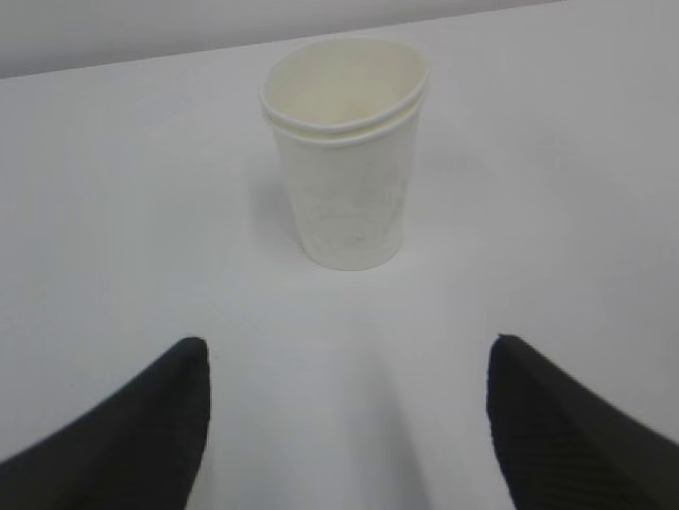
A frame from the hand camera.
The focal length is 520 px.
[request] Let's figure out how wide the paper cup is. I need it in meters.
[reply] 0.058 m
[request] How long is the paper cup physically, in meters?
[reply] 0.102 m
